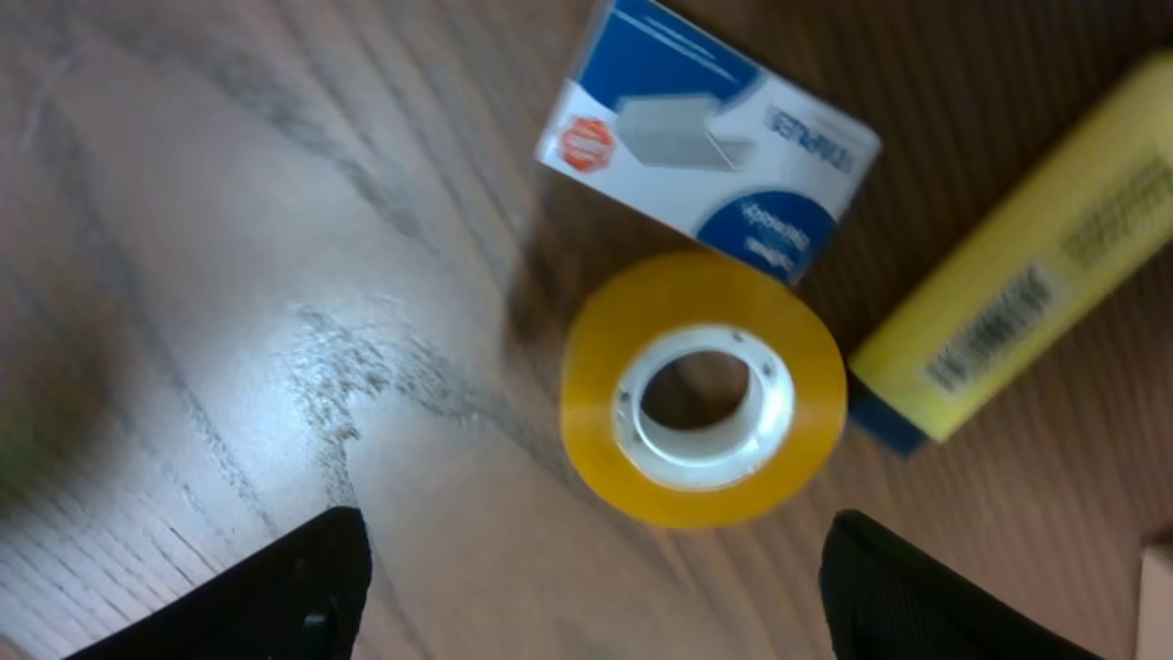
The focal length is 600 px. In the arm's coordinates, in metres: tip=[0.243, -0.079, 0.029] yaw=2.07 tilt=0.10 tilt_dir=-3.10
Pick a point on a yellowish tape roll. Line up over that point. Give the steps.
Yellowish tape roll: at (702, 477)
Going straight down, the gripper lands at: (581, 457)
Offset right in the picture ≈ 0.024 m
Offset up in the picture ≈ -0.004 m
Picture right, in the arm's axes = (cos(yaw), sin(yaw)) = (cos(2.07), sin(2.07)) = (-0.479, 0.878)
Picture up, in the arm's axes = (-sin(yaw), cos(yaw)) = (-0.878, -0.479)
Move = offset right × picture right + offset up × picture up = 0.024 × (-0.479, 0.878) + (-0.004) × (-0.878, -0.479) = (-0.008, 0.023) m
Goal = tip + move = (0.243, -0.079) + (-0.008, 0.023) = (0.235, -0.056) m
Distance to move = √((-0.008)² + 0.023²) = 0.024 m
Lined up before moving (within 0.02 m)? 0.024 ≥ 0.02, so no
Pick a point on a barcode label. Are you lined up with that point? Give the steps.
Barcode label: at (1012, 314)
Going straight down, the gripper lands at: (581, 457)
Offset right in the picture ≈ 0.081 m
Offset up in the picture ≈ 0.030 m
Picture right, in the arm's axes = (cos(yaw), sin(yaw)) = (cos(2.07), sin(2.07)) = (-0.479, 0.878)
Picture up, in the arm's axes = (-sin(yaw), cos(yaw)) = (-0.878, -0.479)
Move = offset right × picture right + offset up × picture up = 0.081 × (-0.479, 0.878) + 0.030 × (-0.878, -0.479) = (-0.065, 0.057) m
Goal = tip + move = (0.243, -0.079) + (-0.065, 0.057) = (0.178, -0.022) m
Distance to move = √((-0.065)² + 0.057²) = 0.086 m
Lined up (within 0.02 m)? 0.086 ≥ 0.02, so no
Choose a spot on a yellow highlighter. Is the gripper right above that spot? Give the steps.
Yellow highlighter: at (1076, 228)
Going straight down, the gripper lands at: (581, 457)
Offset right in the picture ≈ 0.089 m
Offset up in the picture ≈ 0.046 m
Picture right, in the arm's axes = (cos(yaw), sin(yaw)) = (cos(2.07), sin(2.07)) = (-0.479, 0.878)
Picture up, in the arm's axes = (-sin(yaw), cos(yaw)) = (-0.878, -0.479)
Move = offset right × picture right + offset up × picture up = 0.089 × (-0.479, 0.878) + 0.046 × (-0.878, -0.479) = (-0.083, 0.056) m
Goal = tip + move = (0.243, -0.079) + (-0.083, 0.056) = (0.160, -0.023) m
Distance to move = √((-0.083)² + 0.056²) = 0.100 m
Lined up (within 0.02 m)? 0.100 ≥ 0.02, so no
